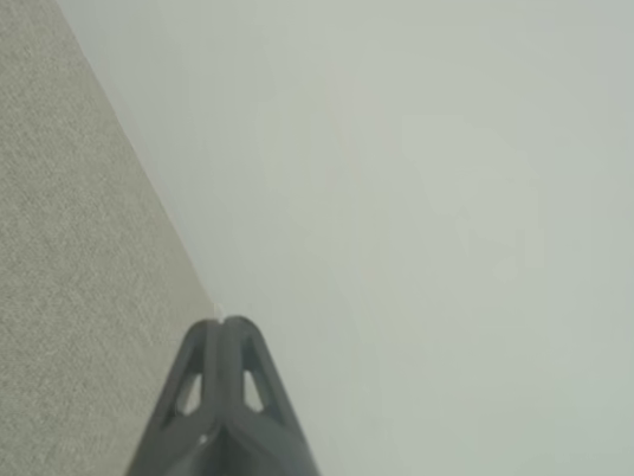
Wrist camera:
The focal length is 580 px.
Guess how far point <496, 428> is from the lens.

821mm.

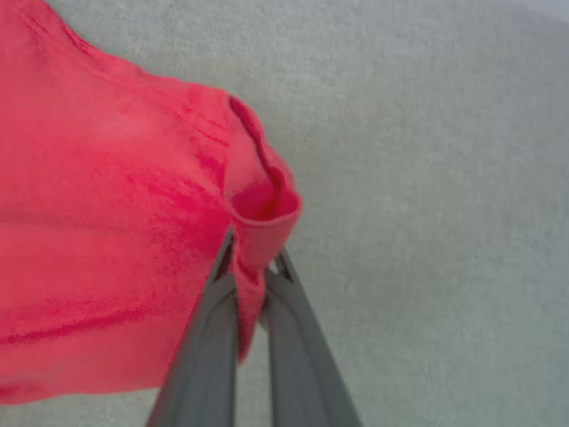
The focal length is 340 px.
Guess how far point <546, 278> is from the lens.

229mm.

